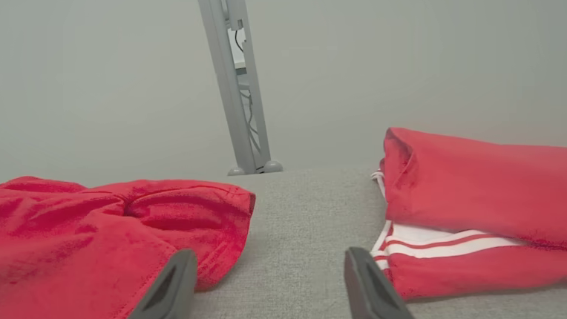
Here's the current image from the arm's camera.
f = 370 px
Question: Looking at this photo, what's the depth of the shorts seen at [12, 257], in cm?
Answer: 21.5

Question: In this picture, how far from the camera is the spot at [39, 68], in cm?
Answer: 67.6

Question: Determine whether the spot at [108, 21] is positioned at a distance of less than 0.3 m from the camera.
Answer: No.

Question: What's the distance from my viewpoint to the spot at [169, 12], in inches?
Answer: 25.2

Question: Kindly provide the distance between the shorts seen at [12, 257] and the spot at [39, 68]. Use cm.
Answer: 58.2

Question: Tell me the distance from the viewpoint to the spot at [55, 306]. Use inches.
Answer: 7.9

